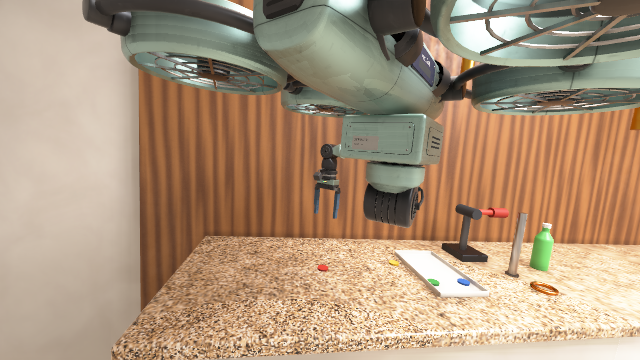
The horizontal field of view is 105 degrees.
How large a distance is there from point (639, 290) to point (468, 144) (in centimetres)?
91.0

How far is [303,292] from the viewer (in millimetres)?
839

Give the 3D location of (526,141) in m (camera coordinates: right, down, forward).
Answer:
(1.223, -0.228, 1.479)

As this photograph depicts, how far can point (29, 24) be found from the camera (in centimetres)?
111.0

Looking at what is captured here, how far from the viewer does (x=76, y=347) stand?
1322 mm

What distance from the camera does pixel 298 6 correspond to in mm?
213

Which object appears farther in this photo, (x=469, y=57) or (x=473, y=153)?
(x=473, y=153)

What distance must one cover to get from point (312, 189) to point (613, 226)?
2.042m

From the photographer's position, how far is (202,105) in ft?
3.893

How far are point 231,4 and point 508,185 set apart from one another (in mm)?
1737

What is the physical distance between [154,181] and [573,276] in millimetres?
1993

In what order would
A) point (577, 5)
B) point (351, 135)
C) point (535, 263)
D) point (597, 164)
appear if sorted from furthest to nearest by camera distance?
1. point (597, 164)
2. point (535, 263)
3. point (351, 135)
4. point (577, 5)

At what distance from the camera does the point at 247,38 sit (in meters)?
0.329

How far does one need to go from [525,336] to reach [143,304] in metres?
1.604

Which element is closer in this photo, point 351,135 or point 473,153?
point 351,135

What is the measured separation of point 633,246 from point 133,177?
3.109 metres

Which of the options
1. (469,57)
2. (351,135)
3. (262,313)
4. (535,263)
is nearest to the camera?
(469,57)

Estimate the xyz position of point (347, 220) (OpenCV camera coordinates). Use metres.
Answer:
(0.151, 0.223, 1.374)

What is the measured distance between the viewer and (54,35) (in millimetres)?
1129

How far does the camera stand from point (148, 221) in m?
1.219

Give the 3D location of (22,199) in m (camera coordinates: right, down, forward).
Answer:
(-1.424, 0.093, 1.195)

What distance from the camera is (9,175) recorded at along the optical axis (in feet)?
3.851

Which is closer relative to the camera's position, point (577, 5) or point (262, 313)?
point (577, 5)
